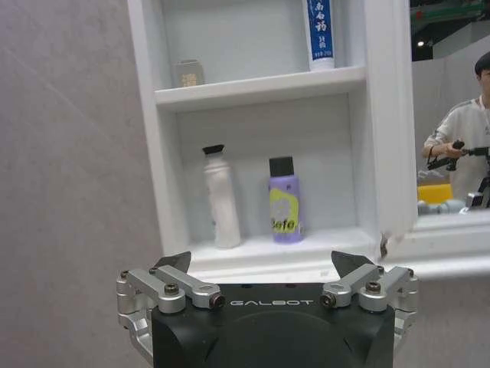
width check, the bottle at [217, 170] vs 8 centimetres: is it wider No
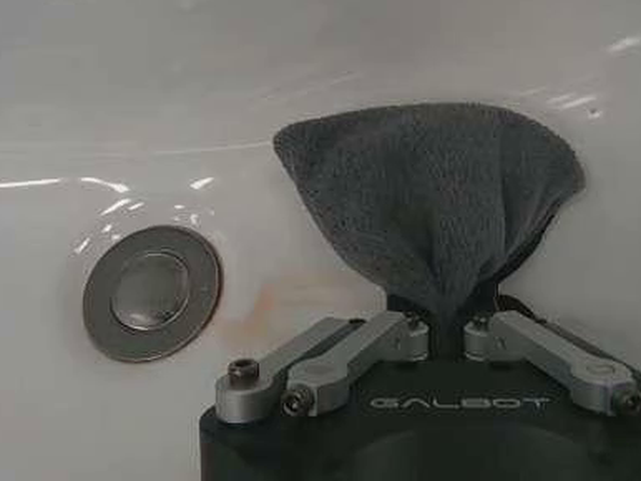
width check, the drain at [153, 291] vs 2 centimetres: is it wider Yes
